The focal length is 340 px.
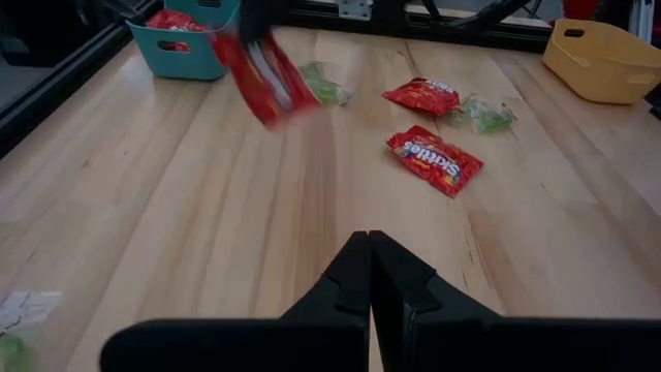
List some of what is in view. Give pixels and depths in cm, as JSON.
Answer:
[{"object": "teal bin", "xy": [191, 54], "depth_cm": 35.3}]

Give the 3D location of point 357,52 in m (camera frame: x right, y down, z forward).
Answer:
(0.037, -0.199, 0.486)

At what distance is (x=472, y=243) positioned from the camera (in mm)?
258

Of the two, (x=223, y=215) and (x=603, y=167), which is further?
(x=603, y=167)

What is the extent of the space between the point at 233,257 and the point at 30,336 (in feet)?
0.371

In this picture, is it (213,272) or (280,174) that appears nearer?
(213,272)

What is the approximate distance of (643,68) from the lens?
1.327 ft

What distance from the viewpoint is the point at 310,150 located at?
1.043ft

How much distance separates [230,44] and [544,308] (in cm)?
28.4

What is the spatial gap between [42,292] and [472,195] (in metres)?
0.318

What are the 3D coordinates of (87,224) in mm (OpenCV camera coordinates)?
(-174, 25, 234)

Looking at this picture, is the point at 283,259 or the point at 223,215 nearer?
the point at 283,259

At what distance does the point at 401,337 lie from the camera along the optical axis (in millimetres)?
67

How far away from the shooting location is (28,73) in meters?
1.844

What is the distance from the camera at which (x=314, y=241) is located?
24.4 cm

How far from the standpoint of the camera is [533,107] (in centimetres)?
42.3

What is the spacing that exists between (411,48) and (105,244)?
47.5cm

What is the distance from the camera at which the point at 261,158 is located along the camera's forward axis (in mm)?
302
